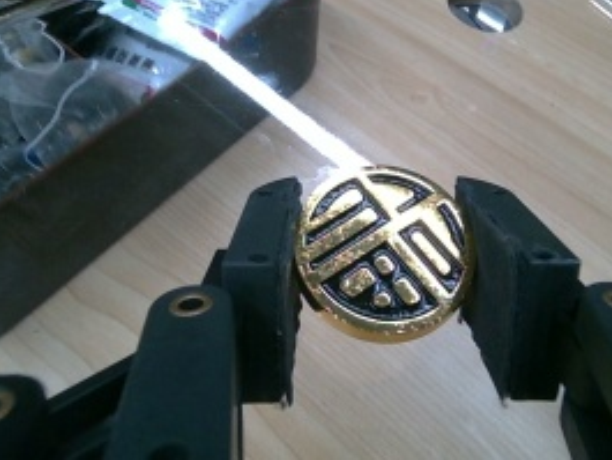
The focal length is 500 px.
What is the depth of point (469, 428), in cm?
19.1
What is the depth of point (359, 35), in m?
0.306
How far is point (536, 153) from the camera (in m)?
0.266
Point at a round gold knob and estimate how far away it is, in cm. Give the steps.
Position in the image: (384, 255)
Endpoints: (384, 167), (384, 340)
Apparent size = 340 - 167 = 173 px
Actual size: about 3.2 cm
Distance = focal length * actual size / apparent size = 500 * 3.2 / 173 = 9.2 cm
